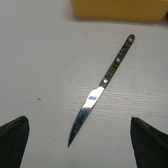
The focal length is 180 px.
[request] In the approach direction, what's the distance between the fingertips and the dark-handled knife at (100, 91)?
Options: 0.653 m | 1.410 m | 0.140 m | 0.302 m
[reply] 0.140 m
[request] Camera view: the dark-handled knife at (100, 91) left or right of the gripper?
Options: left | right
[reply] right
